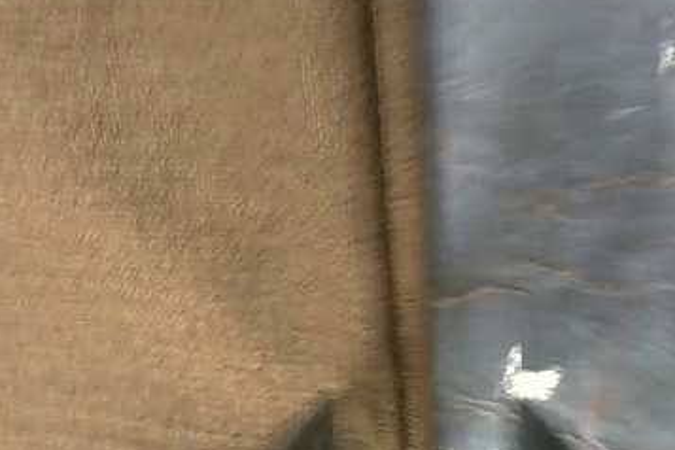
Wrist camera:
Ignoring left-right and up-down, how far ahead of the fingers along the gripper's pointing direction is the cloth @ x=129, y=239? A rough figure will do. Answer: 3 cm
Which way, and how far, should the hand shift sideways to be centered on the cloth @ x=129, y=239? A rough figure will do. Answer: left: 6 cm
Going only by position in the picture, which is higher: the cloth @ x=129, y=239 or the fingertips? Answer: the cloth @ x=129, y=239
